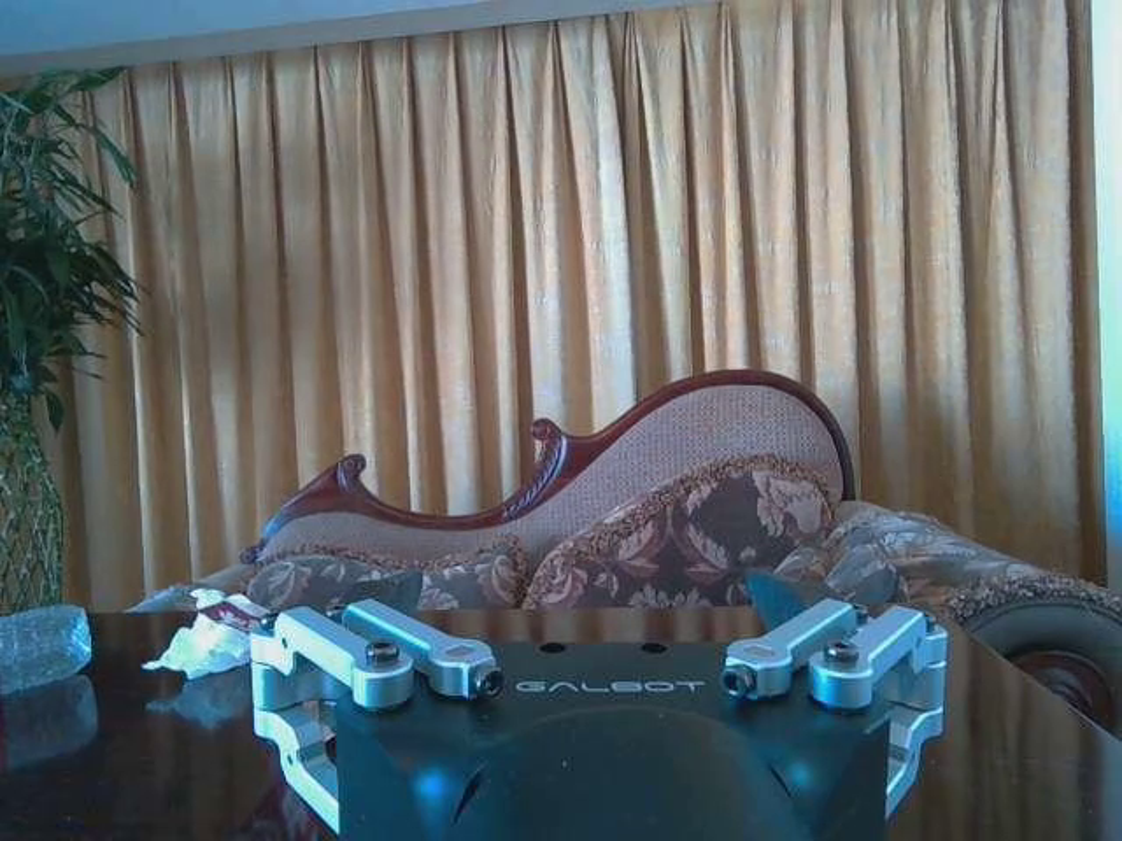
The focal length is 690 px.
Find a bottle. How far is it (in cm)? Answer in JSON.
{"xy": [37, 643], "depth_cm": 55.3}
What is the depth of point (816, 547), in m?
1.435
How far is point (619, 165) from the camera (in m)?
2.344
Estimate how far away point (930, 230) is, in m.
2.303
